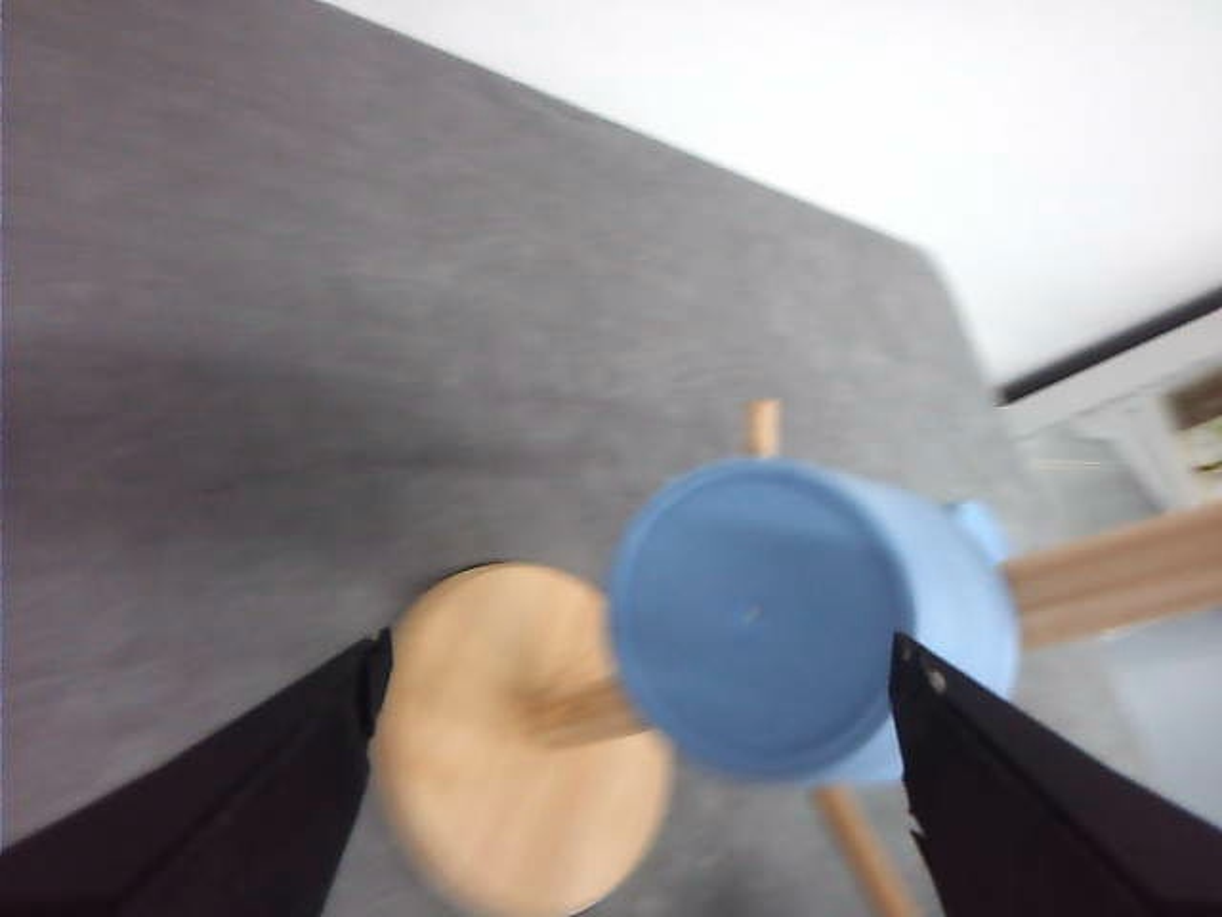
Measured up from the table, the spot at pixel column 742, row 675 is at 23.4 cm.
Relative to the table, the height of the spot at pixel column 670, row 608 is 22.3 cm.
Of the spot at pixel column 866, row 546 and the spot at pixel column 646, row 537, the spot at pixel column 646, row 537 is lower.
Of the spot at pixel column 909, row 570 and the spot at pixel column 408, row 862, the spot at pixel column 408, row 862 is lower.
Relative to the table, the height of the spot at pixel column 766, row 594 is 24.1 cm.
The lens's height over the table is 33.8 cm.
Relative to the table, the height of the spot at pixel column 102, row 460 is 0.0 cm.
